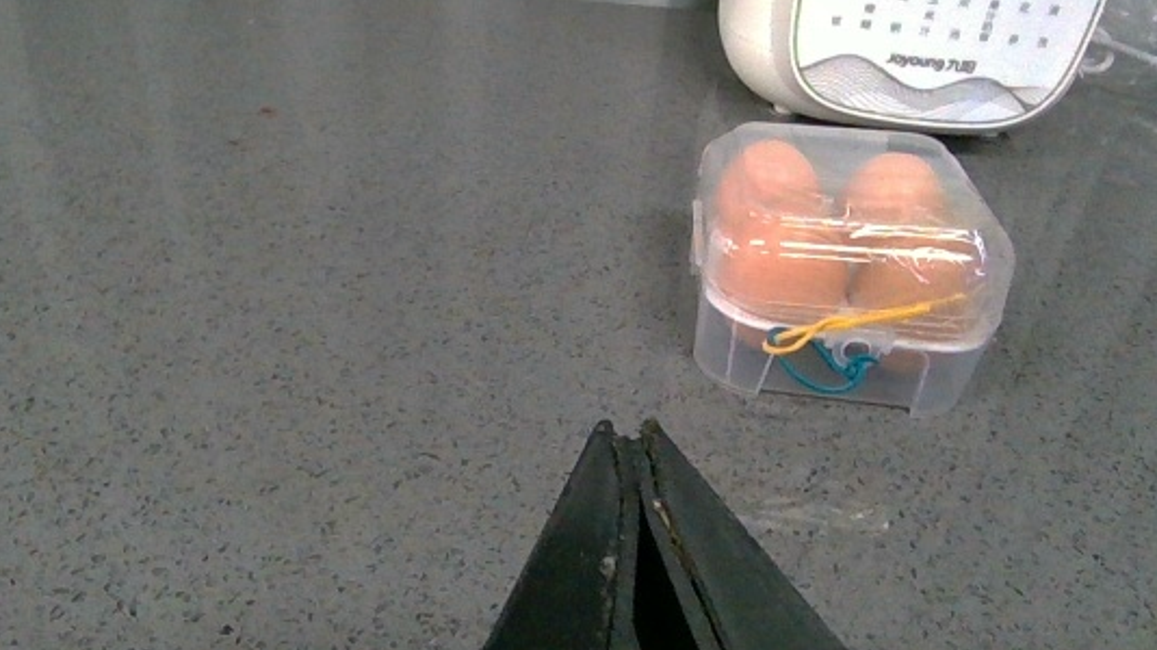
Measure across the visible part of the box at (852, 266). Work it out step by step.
True size ≈ 10.2 cm
Edges: (695, 246), (1009, 286)
Apparent size = sqrt((1009 - 695)^2 + (286 - 246)^2) = 317 px
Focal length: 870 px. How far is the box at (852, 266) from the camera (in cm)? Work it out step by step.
Distance from the camera = focal length * true size / apparent size = 870 * 10.2 / 317 = 28.0 cm
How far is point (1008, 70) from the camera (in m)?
0.459
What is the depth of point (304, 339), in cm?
31.9
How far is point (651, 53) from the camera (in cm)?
64.2
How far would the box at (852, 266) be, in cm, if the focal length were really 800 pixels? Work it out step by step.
Distance from the camera = focal length * true size / apparent size = 800 * 10.2 / 317 = 25.7 cm
